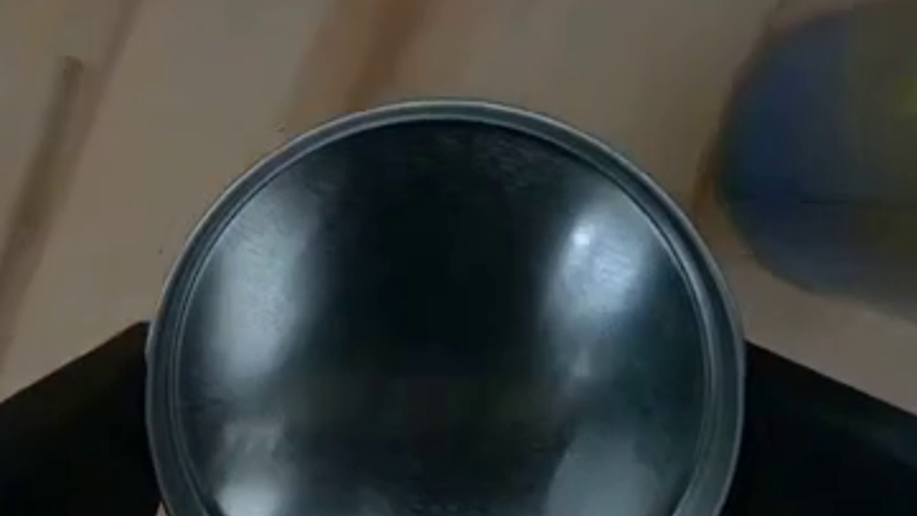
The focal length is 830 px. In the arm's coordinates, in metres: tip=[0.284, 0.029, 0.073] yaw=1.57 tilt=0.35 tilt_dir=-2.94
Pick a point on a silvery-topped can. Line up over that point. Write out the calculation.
Silvery-topped can: pixel (445, 377)
Spot straight below the gripper: (447, 374)
Error right in the picture: about 0.000 m
Error up in the picture: about 0.002 m
Picture right, in the arm's axes = (cos(yaw), sin(yaw)) = (cos(1.57), sin(1.57)) = (0.001, 1.000)
Picture up, in the arm's axes = (-sin(yaw), cos(yaw)) = (-1.000, 0.001)
Move = error right * picture right + error up * picture up = 0.000 * (0.001, 1.000) + 0.002 * (-1.000, 0.001) = (-0.002, 0.000) m
Target = tip + move = (0.284, 0.029) + (-0.002, 0.000) = (0.282, 0.029) m
Distance to move = sqrt((-0.002)^2 + 0.000^2) = 0.002 m
Lined up before moving (within 0.02 m)? 0.002 < 0.02, so yes
